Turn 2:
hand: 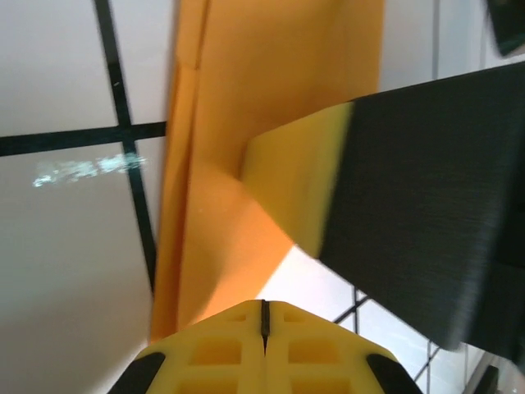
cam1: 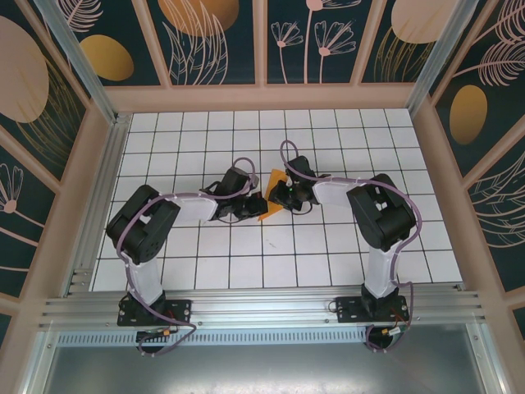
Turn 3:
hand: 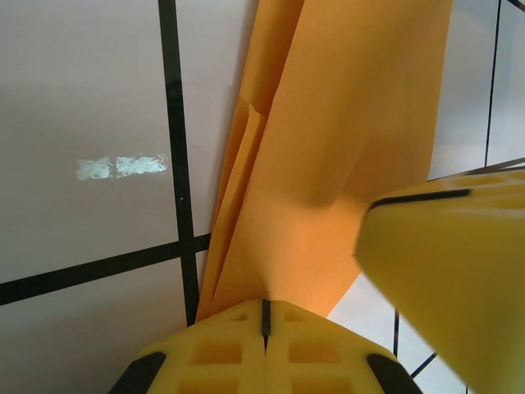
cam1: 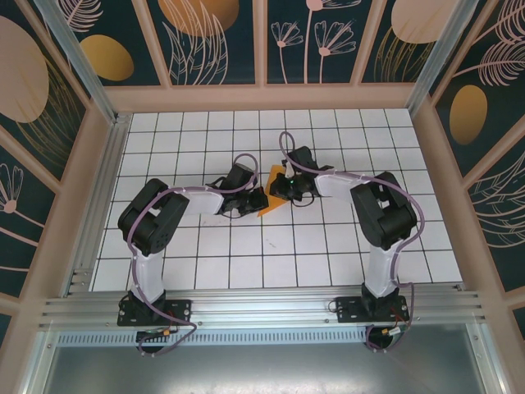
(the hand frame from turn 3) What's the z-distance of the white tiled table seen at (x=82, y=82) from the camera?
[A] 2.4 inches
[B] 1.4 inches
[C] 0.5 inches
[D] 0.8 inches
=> A
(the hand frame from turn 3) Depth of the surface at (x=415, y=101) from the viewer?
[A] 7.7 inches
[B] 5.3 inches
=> B
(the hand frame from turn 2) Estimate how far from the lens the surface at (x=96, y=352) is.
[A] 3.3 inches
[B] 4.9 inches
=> A
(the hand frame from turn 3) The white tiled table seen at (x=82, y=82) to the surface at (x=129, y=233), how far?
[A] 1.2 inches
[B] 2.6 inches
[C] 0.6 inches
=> A
